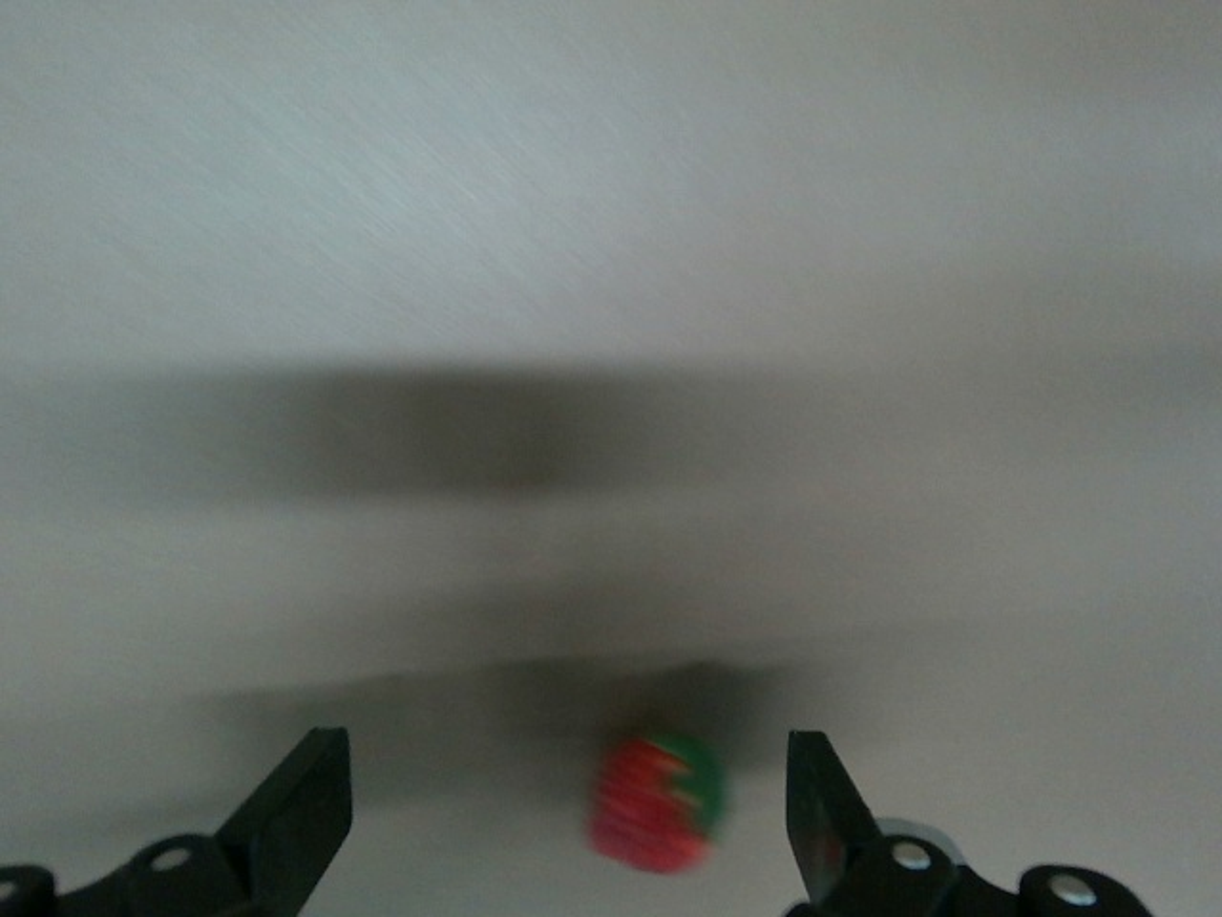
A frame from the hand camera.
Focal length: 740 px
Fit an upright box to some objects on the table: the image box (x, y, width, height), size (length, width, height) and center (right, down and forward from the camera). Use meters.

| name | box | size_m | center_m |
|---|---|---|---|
| red toy strawberry | [590, 734, 134, 139] | [0.032, 0.029, 0.021] | [0.012, 0.084, 0.186] |

